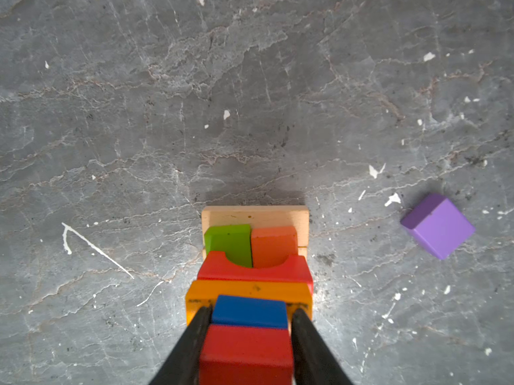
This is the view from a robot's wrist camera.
Moving the orange block at 249,289 horizontally to reach the purple cube at 439,226: right or left?
right
Keeping the purple cube at 439,226 where it is, which way must the red block at 244,356 be moved to reach it, right or left?
right
Would a robot that picked up the red arch and carried it to the red block at 244,356 need to move it farther from the camera or closer to the camera?
closer
From the gripper's point of view, is the green slab at 229,242 at most 3.3 centimetres off center from its aim line? (Y/N)
Y
Taking the purple cube at 439,226 as reference, does the blue block at 249,310 lie to the right or left of it in the picture?
left
